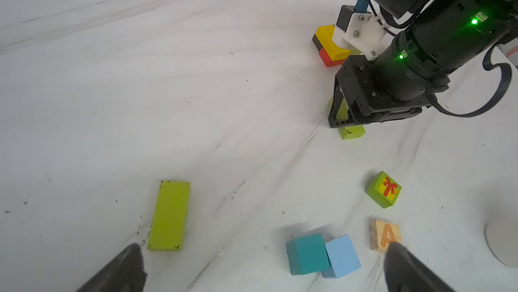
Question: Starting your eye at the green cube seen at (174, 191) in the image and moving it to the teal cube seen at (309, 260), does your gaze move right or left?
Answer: right

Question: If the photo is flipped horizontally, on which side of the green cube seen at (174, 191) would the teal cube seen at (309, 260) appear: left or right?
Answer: left

